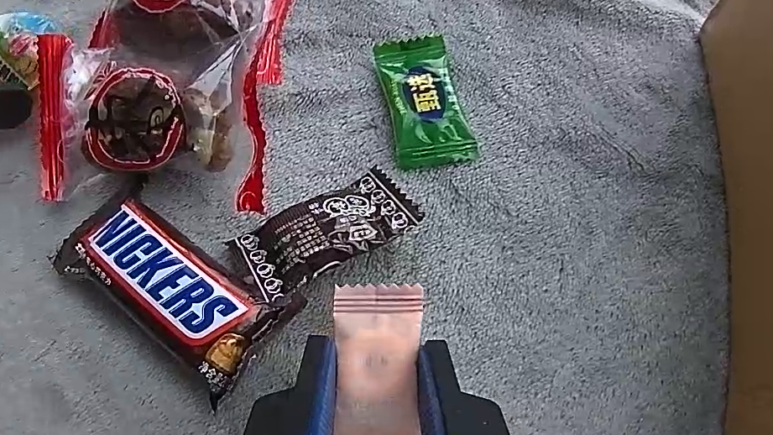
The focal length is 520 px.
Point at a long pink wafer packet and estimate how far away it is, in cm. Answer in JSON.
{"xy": [378, 320], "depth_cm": 12.0}
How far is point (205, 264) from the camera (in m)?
0.131
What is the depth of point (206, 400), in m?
0.135
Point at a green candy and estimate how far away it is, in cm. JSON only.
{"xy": [430, 123], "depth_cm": 15.6}
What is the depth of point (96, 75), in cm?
13.2
